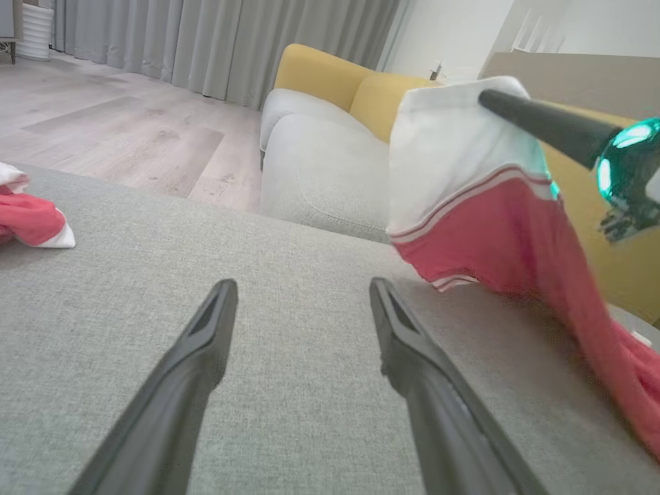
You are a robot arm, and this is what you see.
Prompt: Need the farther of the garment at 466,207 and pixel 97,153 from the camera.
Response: Pixel 97,153 is further.

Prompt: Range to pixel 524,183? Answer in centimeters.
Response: Its depth is about 27.1 cm.

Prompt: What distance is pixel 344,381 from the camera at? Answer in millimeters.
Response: 205 mm from the camera.

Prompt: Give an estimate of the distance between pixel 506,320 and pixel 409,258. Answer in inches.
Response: My estimate is 4.6 in.

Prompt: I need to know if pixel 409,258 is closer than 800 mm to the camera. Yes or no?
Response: Yes.

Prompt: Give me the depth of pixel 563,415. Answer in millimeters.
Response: Approximately 249 mm.

